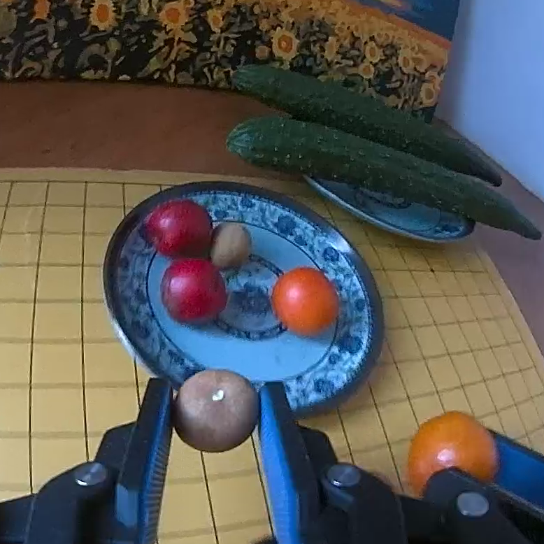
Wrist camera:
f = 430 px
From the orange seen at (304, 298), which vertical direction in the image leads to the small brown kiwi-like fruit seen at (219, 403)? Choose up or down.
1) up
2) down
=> 2
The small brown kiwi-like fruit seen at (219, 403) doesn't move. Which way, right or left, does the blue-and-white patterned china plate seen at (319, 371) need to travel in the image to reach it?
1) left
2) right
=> 1
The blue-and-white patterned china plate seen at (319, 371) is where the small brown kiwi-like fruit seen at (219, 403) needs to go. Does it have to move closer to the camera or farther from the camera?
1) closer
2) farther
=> 2
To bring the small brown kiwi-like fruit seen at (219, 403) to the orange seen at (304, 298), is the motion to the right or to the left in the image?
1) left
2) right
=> 2
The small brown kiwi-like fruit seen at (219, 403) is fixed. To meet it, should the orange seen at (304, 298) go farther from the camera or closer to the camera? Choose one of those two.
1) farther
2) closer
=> 2
